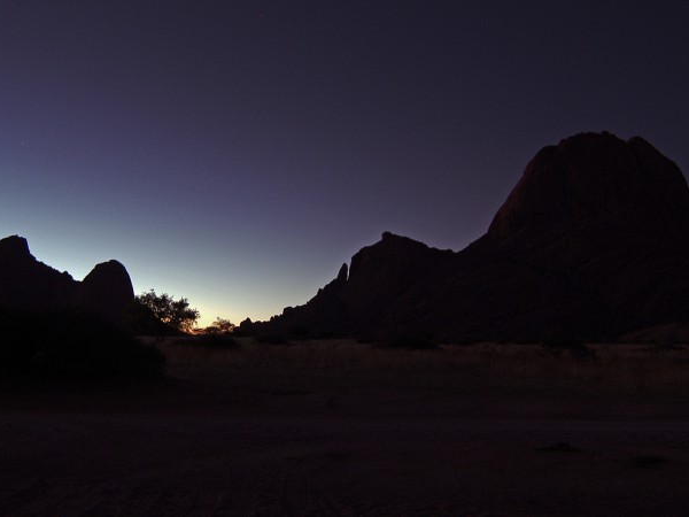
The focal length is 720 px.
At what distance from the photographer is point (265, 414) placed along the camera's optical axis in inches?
640

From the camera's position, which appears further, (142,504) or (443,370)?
(443,370)

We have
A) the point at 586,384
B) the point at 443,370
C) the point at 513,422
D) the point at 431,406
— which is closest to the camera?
the point at 513,422

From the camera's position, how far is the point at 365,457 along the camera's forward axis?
32.1 ft

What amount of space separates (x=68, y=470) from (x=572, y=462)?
21.1 ft

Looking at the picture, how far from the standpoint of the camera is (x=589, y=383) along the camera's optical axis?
24.3 meters

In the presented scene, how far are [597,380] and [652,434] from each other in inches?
516

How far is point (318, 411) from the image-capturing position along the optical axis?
1666 centimetres

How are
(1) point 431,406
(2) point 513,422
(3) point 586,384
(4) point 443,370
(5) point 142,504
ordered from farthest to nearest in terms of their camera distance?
(4) point 443,370 > (3) point 586,384 > (1) point 431,406 > (2) point 513,422 > (5) point 142,504

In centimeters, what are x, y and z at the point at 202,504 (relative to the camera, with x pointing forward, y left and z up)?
(730, 143, -249)

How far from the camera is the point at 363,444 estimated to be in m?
11.1

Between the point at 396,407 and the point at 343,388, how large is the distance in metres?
4.32

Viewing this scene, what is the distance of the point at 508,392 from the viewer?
69.8ft

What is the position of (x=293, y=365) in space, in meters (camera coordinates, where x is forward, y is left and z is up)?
(31.53, 2.23, -4.71)

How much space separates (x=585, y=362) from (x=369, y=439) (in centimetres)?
2374

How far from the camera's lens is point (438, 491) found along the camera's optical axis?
7.85m

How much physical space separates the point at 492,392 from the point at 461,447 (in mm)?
11060

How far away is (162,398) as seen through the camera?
60.5 ft

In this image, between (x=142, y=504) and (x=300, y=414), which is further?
(x=300, y=414)

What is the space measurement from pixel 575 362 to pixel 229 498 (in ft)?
90.6

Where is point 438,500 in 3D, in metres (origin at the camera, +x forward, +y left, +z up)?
(7.46, -0.98, -2.52)

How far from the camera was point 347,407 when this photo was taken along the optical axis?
688 inches

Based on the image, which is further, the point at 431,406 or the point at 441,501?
the point at 431,406
